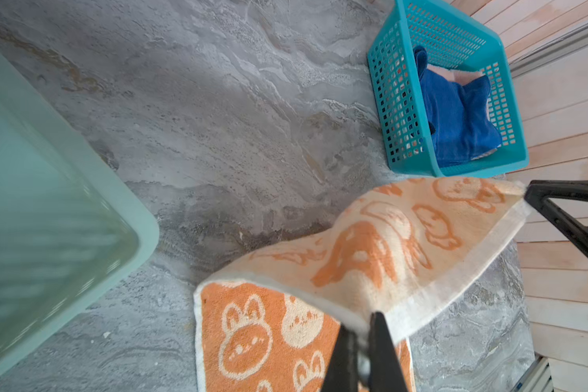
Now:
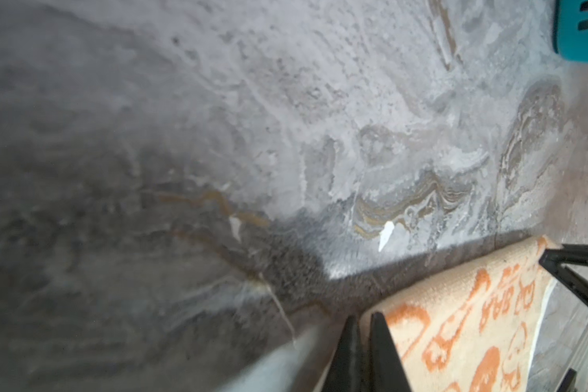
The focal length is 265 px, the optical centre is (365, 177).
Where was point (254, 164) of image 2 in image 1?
[247, 217]
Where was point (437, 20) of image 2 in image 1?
[314, 169]
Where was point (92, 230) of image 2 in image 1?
[208, 231]
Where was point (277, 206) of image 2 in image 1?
[253, 230]
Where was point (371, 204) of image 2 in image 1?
[289, 233]
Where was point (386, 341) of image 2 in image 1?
on the gripper
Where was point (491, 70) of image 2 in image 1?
[347, 182]
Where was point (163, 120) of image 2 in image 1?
[226, 205]
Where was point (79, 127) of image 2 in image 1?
[209, 207]
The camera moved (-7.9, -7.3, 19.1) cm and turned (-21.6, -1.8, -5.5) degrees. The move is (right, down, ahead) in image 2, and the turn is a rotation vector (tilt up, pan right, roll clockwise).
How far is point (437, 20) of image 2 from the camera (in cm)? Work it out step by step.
Match in image 1: (314, 169)
Lens distortion: small, but non-square pixels can throw off triangulation
Estimated depth ≈ 11.5 cm
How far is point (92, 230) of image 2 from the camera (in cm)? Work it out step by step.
Match in image 1: (208, 231)
Lens distortion: small
Without the rotation = (208, 231) rotated by (21.6, 1.8, 5.5) degrees = (219, 115)
Shift in x = 219 − 92 = 127 px
Pixels from centre = 219 − 365 = -146 px
Depth = (focal length × move right − pixels from centre × move ahead) / shift = (265 × (-7.9) − (-146) × 19.1) / 127 = (-2093.5 − (-2788.6)) / 127 = 695.1 / 127 = 5.5 cm
